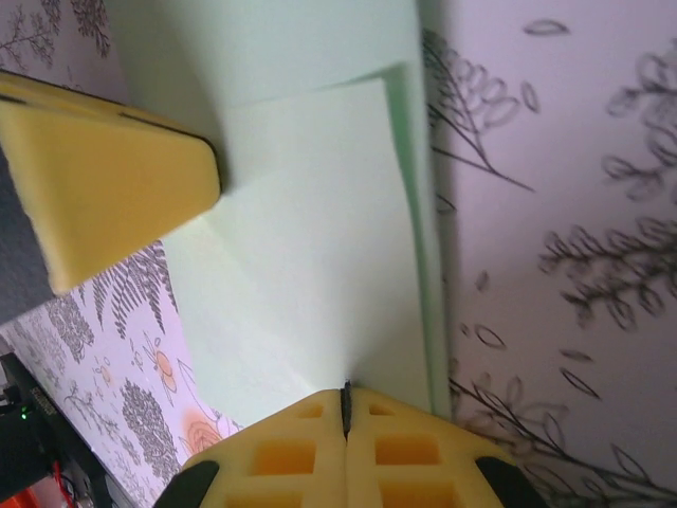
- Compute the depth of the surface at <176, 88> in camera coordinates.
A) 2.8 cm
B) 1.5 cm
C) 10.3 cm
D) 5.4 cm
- C)
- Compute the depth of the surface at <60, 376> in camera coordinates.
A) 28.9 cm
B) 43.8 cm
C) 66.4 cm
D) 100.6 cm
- A)
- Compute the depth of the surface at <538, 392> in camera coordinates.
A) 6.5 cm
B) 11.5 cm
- A)
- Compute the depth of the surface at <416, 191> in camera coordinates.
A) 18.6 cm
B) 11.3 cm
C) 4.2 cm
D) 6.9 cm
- D)
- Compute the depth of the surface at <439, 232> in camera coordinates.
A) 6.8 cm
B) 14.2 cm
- A)
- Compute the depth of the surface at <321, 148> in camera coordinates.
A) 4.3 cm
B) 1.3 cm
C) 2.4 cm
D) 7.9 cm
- D)
